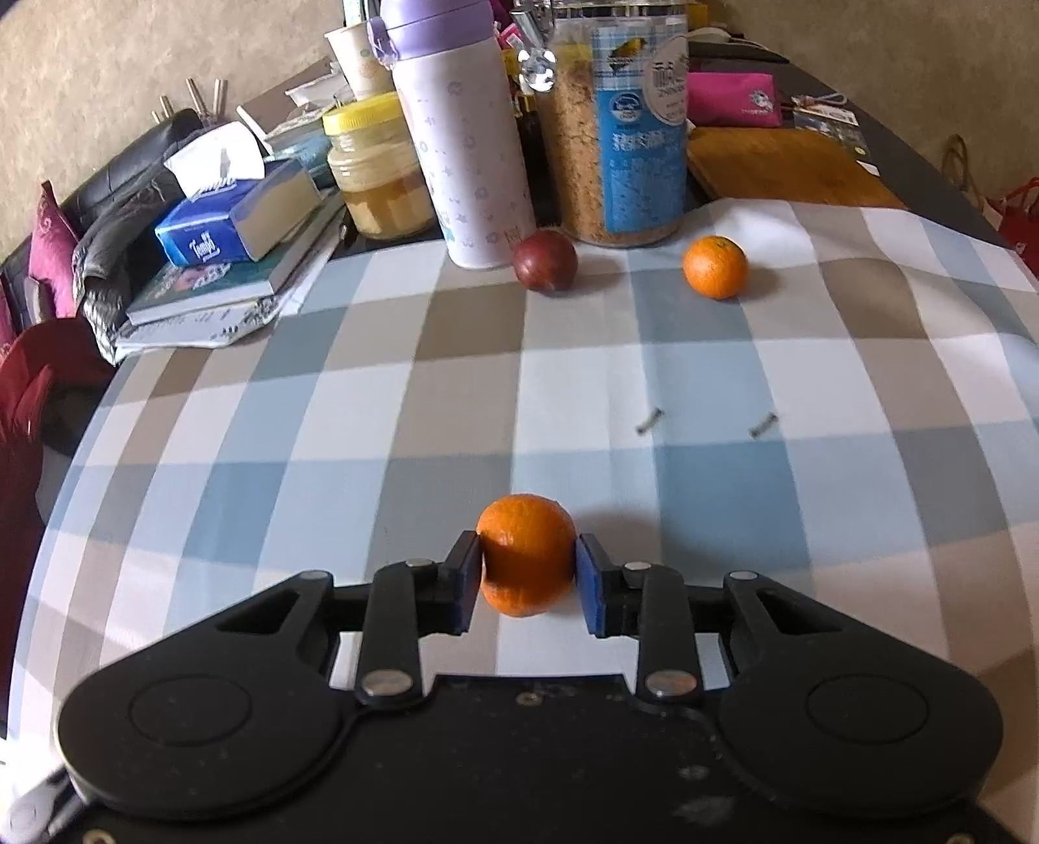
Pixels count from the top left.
Prompt: If a robot asked for the rightmost of the dark red fruit at (546, 261) and the yellow-lidded jar at (380, 169) picked the dark red fruit at (546, 261), did it make a mistake?
Response: No

Prompt: Which direction, left or right, in the image should the tissue pack be carried to place it onto the tangerine at (526, 562)?
Response: Right

Prompt: Would rotating the camera to the left push the tissue pack further from the centre of view?
Response: No

Prompt: Reading the photo as a north-up map, which of the tangerine at (526, 562) or the dark red fruit at (546, 261) would you reach first when walking in from its northern edge?
Response: The dark red fruit

